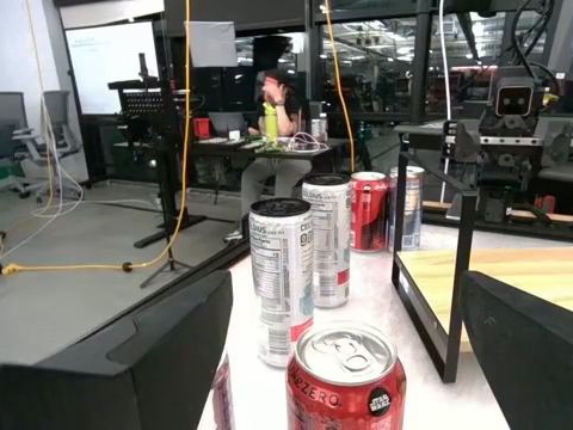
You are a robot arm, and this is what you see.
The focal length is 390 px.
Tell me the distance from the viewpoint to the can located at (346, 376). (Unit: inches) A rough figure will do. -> 8
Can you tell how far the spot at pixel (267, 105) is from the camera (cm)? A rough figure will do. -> 257
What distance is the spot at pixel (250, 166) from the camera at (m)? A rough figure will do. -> 2.98
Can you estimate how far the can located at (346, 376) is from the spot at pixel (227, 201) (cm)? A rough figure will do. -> 396
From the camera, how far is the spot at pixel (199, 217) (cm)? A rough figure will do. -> 361
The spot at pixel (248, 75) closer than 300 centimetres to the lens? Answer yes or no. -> No
